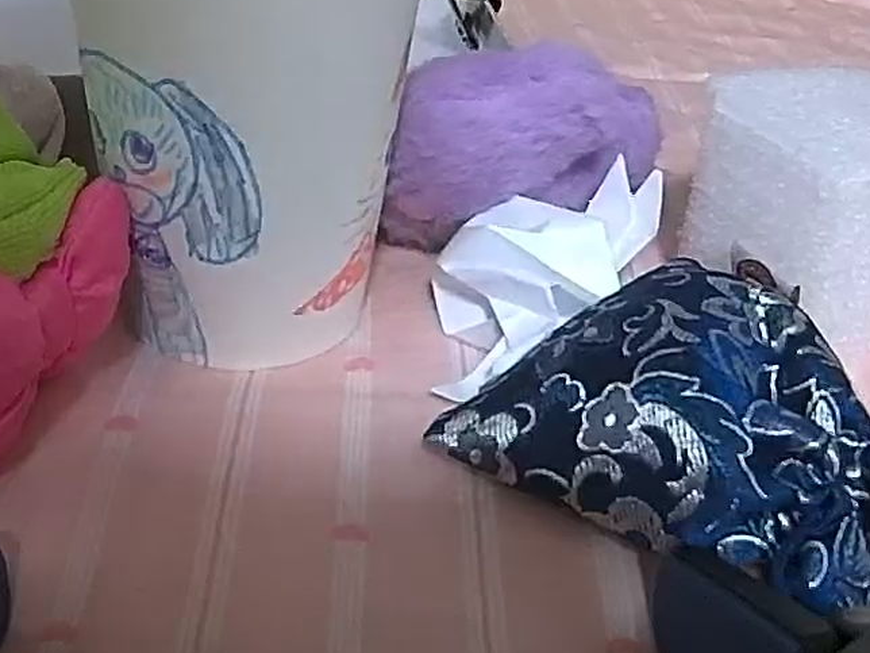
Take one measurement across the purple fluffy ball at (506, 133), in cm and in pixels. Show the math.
Real span ≈ 3.3 cm
Edge pixels: (482, 50), (524, 196)
Span in pixels = √((524 − 482)² + (196 − 50)²) = 152 px
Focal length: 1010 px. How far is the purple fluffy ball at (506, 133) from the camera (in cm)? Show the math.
Distance from the camera = focal length × real span ÷ span in pixels = 1010 × 3.3 ÷ 152 = 21.9 cm
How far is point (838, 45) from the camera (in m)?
0.41
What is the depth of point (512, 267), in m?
0.20
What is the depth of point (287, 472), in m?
0.18
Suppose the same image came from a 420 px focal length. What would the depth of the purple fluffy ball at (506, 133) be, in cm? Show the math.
Distance from the camera = focal length × real span ÷ span in pixels = 420 × 3.3 ÷ 152 = 9.1 cm
